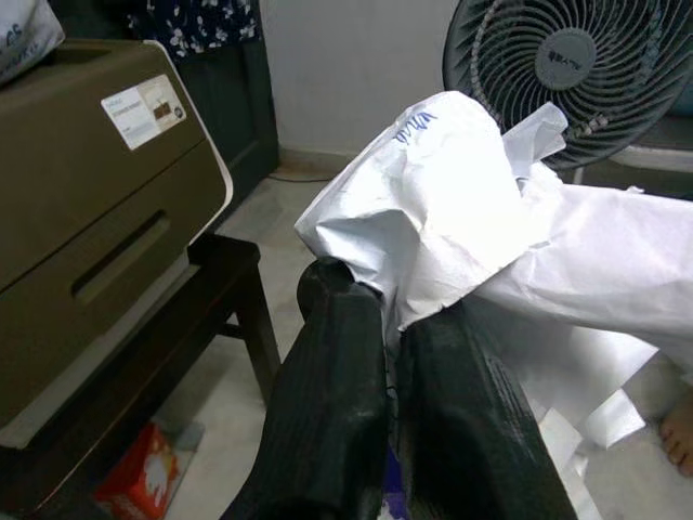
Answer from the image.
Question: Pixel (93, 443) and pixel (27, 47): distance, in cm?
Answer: 39.8

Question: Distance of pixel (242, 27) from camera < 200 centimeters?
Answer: yes

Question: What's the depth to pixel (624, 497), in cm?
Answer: 74.7

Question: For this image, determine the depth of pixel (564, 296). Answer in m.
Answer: 0.076

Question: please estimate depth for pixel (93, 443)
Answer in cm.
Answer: 42.3

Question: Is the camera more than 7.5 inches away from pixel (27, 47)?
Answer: yes

